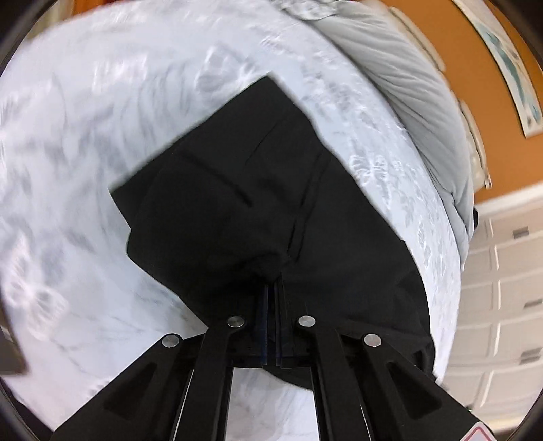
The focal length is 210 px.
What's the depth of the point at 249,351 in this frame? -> Roughly 6.3 cm.
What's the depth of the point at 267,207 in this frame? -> Roughly 15.7 cm.
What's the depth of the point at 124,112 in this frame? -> Roughly 12.7 cm.
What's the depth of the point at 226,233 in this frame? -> Roughly 13.4 cm.
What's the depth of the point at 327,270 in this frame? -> Roughly 17.5 cm.
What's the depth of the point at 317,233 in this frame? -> Roughly 17.8 cm.
